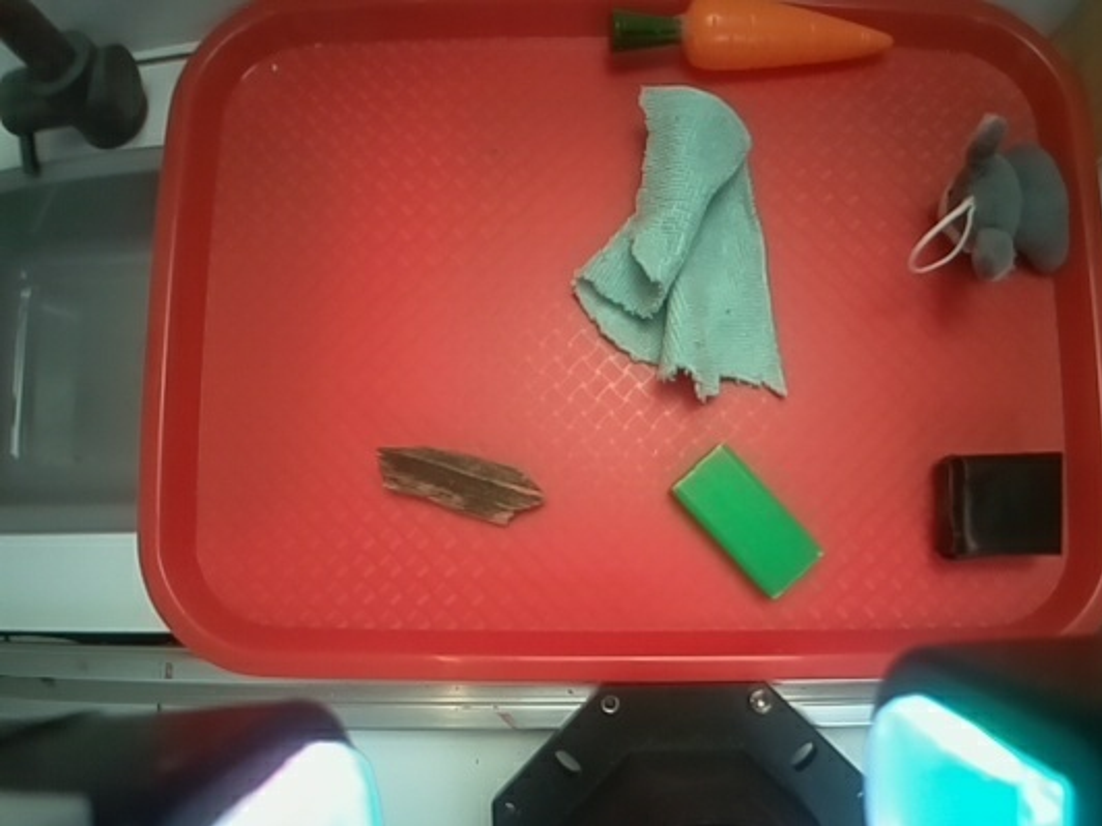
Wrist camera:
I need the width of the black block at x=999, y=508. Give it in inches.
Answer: 2.0 in
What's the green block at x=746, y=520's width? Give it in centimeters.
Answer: 3.1 cm
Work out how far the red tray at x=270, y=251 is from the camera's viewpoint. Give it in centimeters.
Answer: 29.9 cm
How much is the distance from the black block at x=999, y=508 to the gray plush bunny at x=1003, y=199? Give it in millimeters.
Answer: 124 mm
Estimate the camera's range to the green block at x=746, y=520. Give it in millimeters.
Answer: 287 mm
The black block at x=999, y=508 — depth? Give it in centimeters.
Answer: 27.7 cm
